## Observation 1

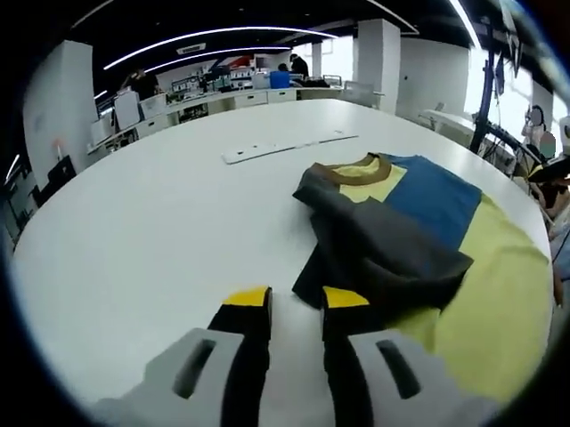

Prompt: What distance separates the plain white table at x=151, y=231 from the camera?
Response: 17.4 centimetres

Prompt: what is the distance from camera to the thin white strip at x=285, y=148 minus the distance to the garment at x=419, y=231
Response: 18.5 centimetres

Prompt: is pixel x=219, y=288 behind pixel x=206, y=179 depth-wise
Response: nope

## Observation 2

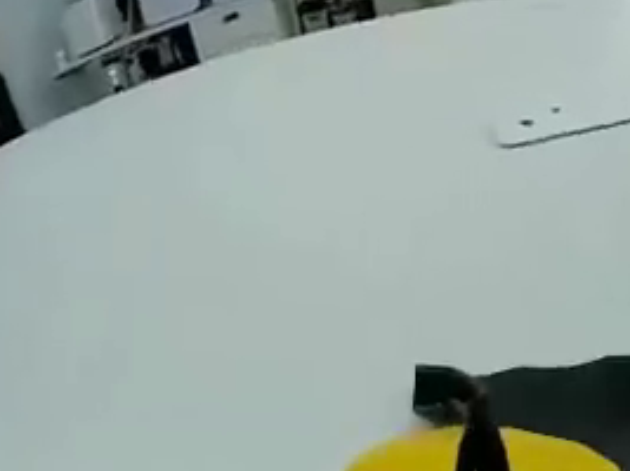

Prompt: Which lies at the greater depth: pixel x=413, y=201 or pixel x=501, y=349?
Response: pixel x=413, y=201

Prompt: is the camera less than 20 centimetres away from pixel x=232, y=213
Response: nope

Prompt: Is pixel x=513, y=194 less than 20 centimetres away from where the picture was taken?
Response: nope

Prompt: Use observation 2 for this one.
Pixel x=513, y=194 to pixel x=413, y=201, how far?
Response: 6.3 centimetres

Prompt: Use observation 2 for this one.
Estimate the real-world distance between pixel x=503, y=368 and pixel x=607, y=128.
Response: 24.0 centimetres

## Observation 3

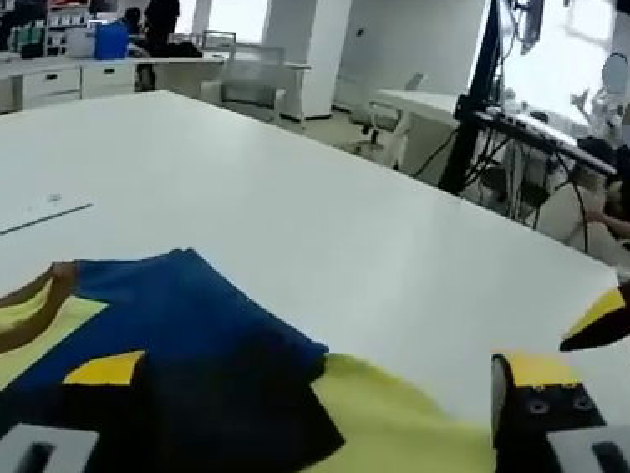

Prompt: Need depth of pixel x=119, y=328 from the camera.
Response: 20.1 centimetres

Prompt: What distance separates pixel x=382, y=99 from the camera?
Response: 203.9 centimetres

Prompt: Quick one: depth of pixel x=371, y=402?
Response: 19.6 centimetres

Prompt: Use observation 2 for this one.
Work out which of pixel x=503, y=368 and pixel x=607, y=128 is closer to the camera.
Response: pixel x=503, y=368

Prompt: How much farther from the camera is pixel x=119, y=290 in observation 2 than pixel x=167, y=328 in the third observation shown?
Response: 12.1 centimetres

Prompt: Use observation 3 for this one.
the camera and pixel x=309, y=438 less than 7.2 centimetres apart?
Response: nope

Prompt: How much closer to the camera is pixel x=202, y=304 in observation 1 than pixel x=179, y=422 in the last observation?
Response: 4.0 centimetres

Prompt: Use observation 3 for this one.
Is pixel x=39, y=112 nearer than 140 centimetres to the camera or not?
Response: yep

